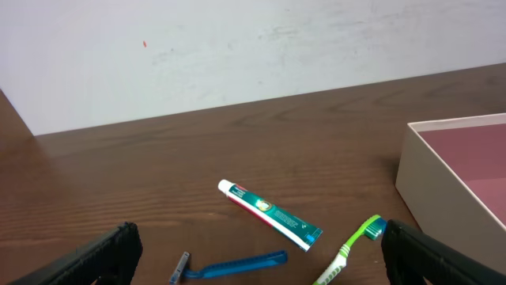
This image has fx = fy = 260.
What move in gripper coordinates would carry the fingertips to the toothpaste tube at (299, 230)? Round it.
You'd move 5 centimeters right, 13 centimeters down and 14 centimeters forward.
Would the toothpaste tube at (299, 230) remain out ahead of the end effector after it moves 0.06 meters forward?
Yep.
